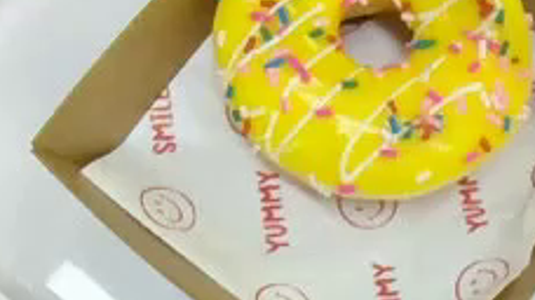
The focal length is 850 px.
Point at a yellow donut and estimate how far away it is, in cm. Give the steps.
Pixel: (397, 130)
Opposite edges: (219, 69), (528, 25)
Apparent size = √((528 − 219)² + (69 − 25)²) = 312 px
True size ≈ 9.1 cm
Depth = focal length × true size ÷ apparent size = 850 × 9.1 ÷ 312 = 24.8 cm
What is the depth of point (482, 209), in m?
0.25
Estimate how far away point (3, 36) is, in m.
0.24
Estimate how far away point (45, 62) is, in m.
0.25
